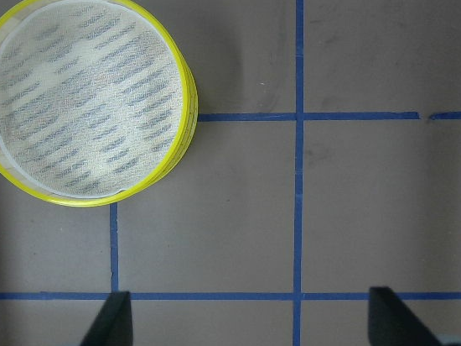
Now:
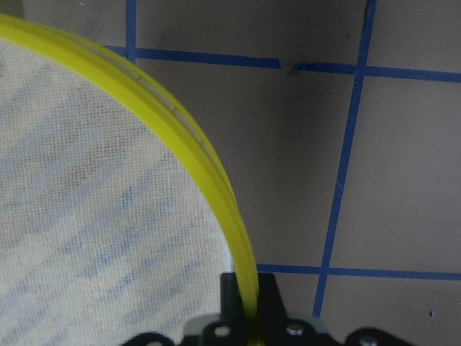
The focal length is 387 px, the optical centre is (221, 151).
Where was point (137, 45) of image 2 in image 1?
[305, 110]
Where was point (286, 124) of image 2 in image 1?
[428, 164]
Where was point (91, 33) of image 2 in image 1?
[269, 104]
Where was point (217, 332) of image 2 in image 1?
on the gripper
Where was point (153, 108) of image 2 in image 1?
moved
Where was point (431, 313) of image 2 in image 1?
out of view
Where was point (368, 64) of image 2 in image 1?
out of view
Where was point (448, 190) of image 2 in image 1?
out of view
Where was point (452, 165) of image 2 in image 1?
out of view
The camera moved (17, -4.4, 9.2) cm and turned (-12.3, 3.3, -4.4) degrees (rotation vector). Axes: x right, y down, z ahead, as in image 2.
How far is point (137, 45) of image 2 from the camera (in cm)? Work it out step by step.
Same point in image 1: (305, 110)
Lens distortion: small
With the camera's turn undone = (305, 110) rotated by (12.3, -3.3, 4.4) degrees = (291, 30)
Parallax in x = 291 − 137 = 154 px
Pixels from centre = 291 − 221 = 70 px
Depth = (focal length × move right − pixels from centre × move ahead) / parallax = (387 × 17 − 70 × 9.2) / 154 = (6579 − 644) / 154 = 5935 / 154 = 38.5 cm
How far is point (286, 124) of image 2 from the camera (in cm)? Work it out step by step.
Same point in image 1: (428, 164)
Lens distortion: small
With the camera's turn undone = (428, 164) rotated by (12.3, -3.3, 4.4) degrees = (404, 96)
Parallax in x = 404 − 286 = 118 px
Pixels from centre = 404 − 221 = 183 px
Depth = (focal length × move right − pixels from centre × move ahead) / parallax = (387 × 17 − 183 × 9.2) / 118 = (6579 − 1683.6) / 118 = 4895.4 / 118 = 41.5 cm
